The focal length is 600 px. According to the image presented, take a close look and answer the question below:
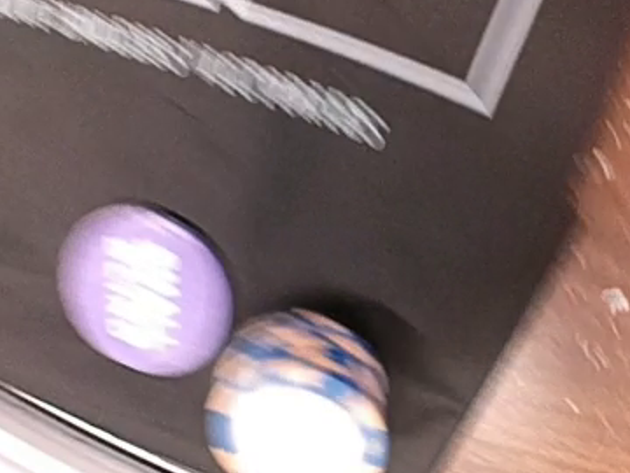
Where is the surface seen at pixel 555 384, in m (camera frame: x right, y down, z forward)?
(0.071, 0.044, 0.163)

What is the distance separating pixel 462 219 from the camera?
0.153 metres

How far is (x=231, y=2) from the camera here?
0.482 ft

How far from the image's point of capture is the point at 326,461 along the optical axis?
0.459ft

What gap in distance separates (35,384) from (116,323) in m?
0.043

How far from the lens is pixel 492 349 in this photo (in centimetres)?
16.0

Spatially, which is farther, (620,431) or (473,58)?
(620,431)

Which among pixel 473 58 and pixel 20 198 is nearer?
pixel 473 58

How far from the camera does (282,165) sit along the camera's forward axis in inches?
6.13

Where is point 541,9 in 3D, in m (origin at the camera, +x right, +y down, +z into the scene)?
(0.056, -0.060, 0.138)

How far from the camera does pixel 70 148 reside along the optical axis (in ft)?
0.531

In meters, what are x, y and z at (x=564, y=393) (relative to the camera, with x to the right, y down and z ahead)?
(0.075, 0.047, 0.164)

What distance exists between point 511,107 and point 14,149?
5.61 inches

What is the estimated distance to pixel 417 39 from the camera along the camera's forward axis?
143 millimetres

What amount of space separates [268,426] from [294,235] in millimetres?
51

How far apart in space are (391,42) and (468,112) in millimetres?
27

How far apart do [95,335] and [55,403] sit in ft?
0.109

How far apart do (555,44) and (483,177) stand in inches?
1.59

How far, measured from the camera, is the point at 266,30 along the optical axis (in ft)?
0.485

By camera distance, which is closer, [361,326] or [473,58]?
[473,58]

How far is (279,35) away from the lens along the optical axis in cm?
14.8
